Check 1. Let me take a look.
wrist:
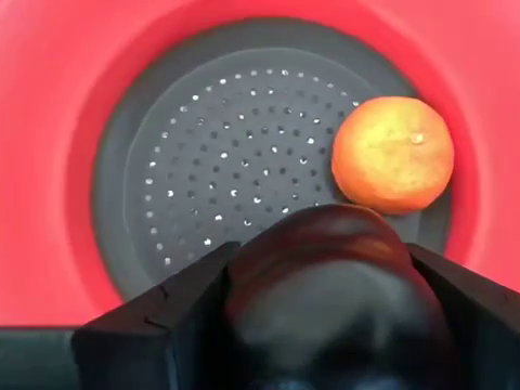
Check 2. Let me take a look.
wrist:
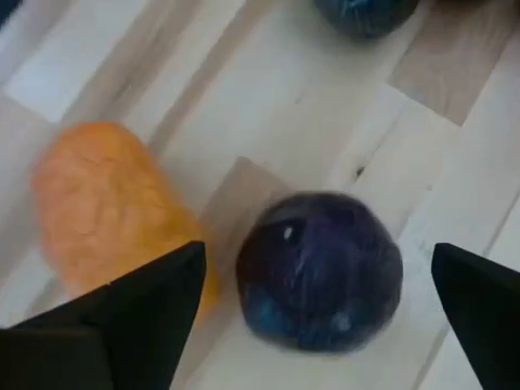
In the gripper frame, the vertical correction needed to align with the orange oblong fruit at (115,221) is 6 mm up.
